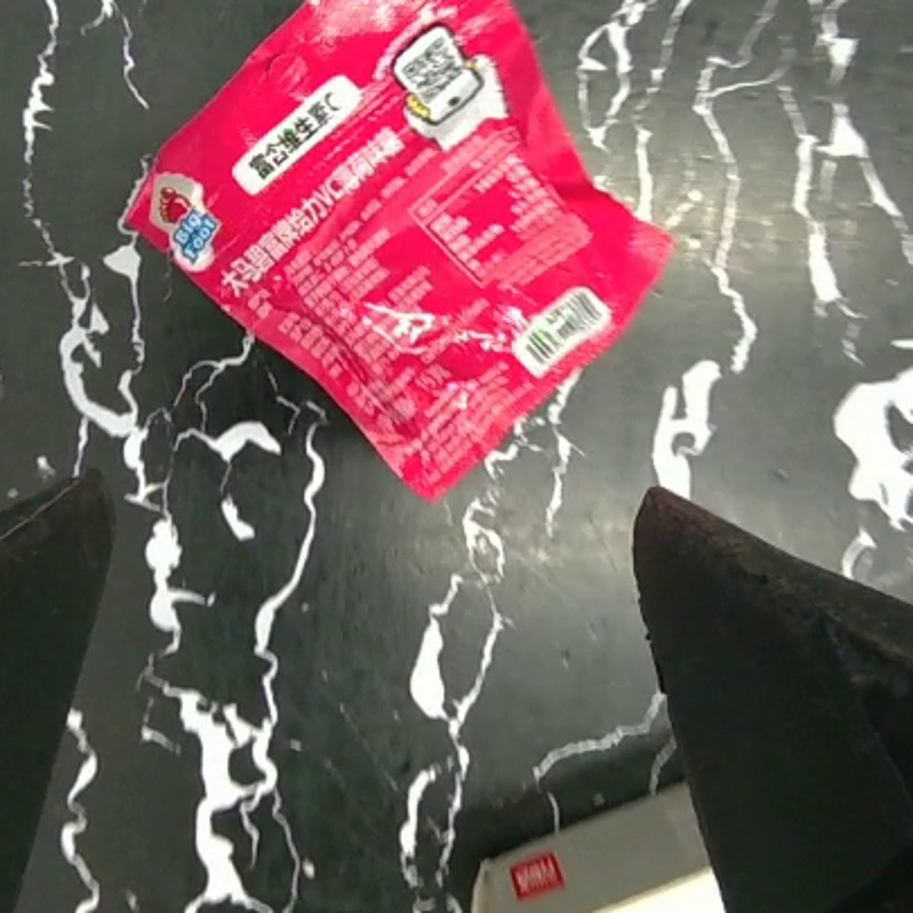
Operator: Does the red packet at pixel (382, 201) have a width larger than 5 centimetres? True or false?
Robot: True
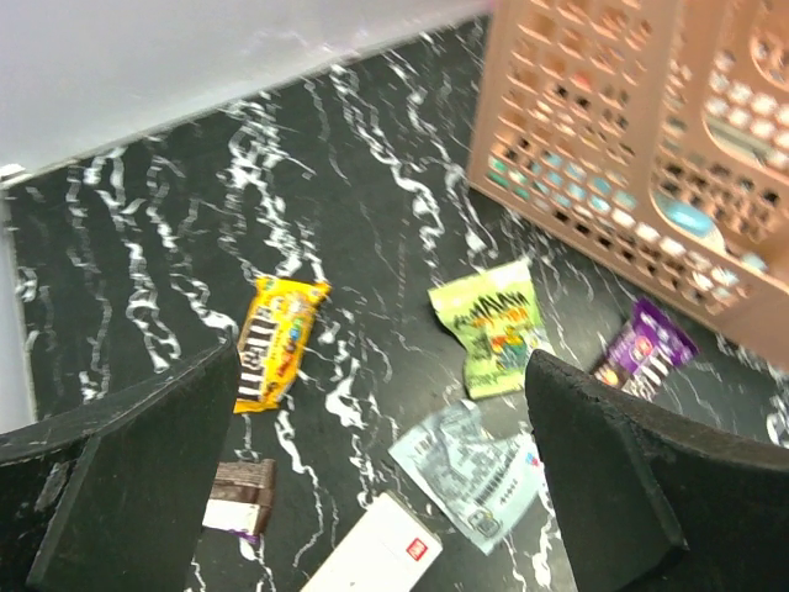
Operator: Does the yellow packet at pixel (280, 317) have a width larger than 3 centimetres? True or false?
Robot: True
